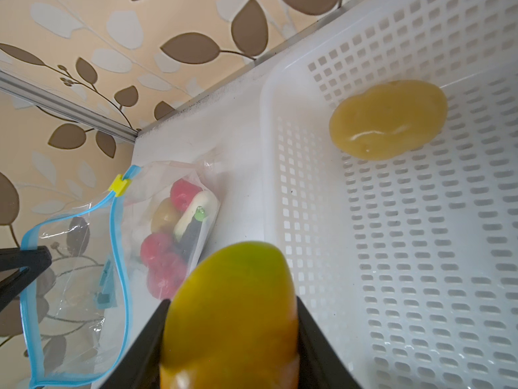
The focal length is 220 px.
Distance from the mango seen at (230, 335) to the basket seen at (421, 265) (inches)? Format: JSON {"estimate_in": 8.7}
4 inches: is the potato wider than that? Format: JSON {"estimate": false}
How far away from the viewer does the basket sit (inches)? Format: JSON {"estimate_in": 8.0}
Camera distance of the potato (inches)? Format: JSON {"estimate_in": 8.0}
